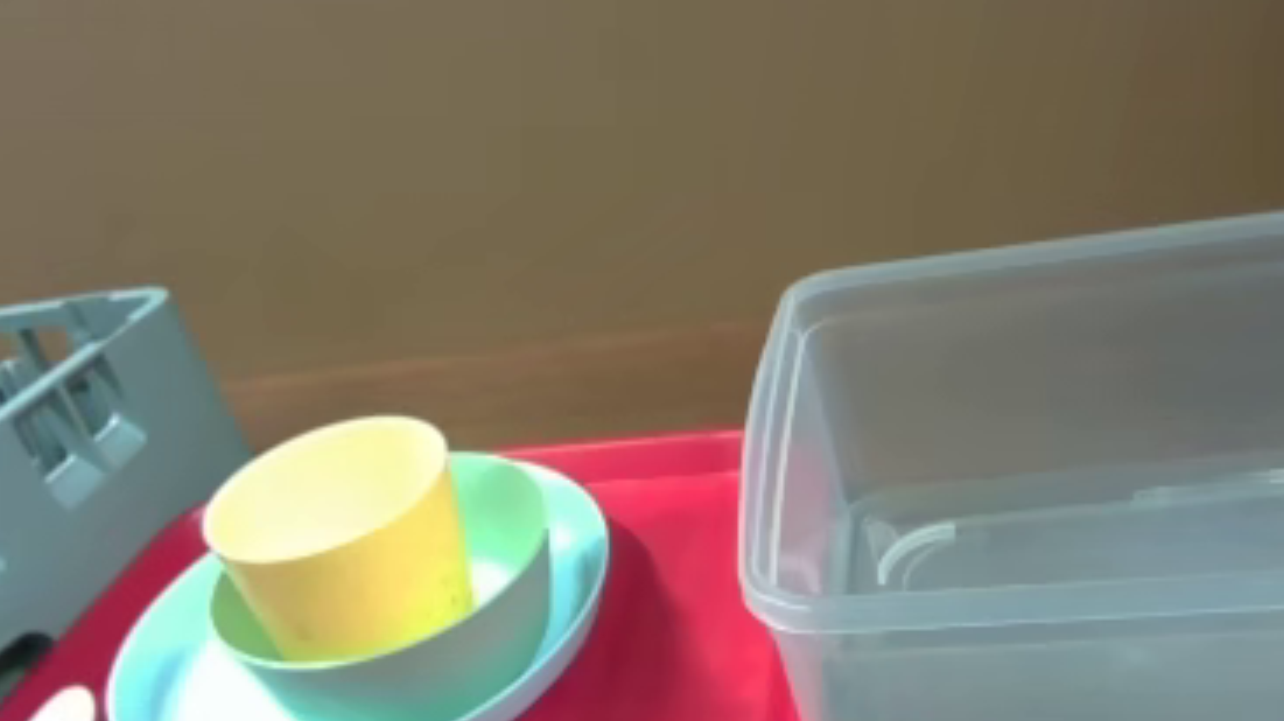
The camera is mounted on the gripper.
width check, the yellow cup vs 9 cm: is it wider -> No
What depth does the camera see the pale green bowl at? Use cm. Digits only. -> 34.6
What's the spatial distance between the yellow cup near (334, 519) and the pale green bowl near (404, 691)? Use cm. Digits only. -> 5.7
